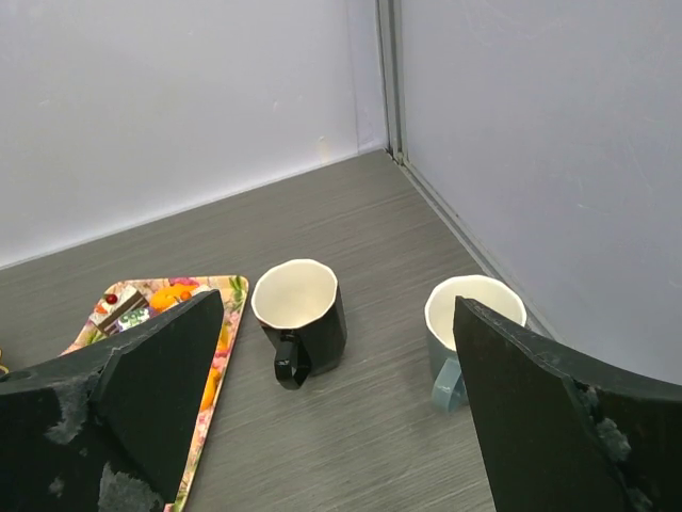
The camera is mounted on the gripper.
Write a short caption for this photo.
An open gripper reaches toward two mugs and a patterned tray on a grey wood-grain surface.
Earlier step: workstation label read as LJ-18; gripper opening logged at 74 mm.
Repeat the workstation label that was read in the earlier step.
LJ-18
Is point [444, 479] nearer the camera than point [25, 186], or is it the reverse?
point [444, 479]
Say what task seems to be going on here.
Probably picking up or moving a mug
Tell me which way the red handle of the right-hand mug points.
The right-hand mug's handle isn't red but grey-blue, and it points toward the camera.
